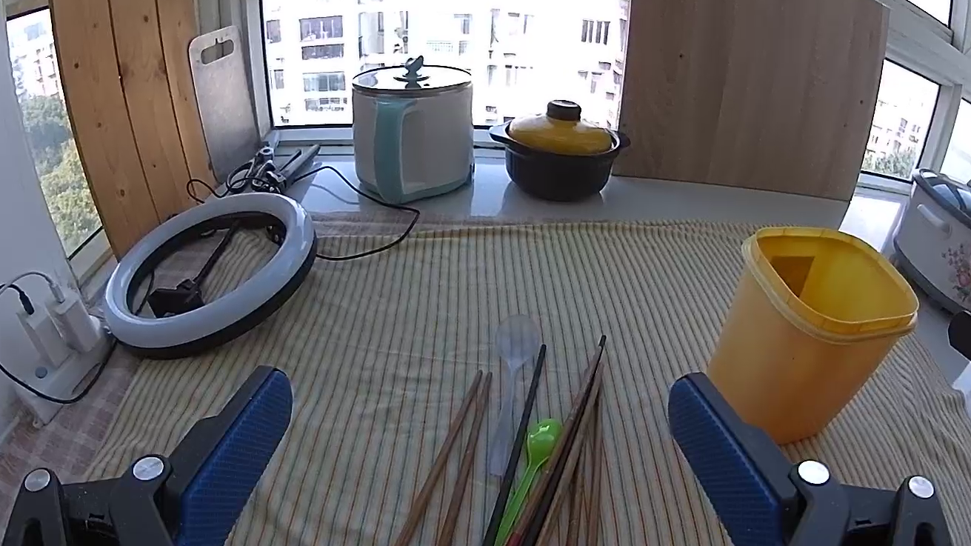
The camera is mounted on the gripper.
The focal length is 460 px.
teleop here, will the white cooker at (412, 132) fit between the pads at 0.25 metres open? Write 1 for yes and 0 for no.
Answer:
1
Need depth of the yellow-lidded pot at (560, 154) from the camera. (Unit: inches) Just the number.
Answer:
22.2
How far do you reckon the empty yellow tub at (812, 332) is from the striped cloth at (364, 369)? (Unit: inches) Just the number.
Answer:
12.6
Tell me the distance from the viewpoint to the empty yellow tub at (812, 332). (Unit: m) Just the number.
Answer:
0.204
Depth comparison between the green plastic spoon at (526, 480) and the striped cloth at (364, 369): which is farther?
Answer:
striped cloth
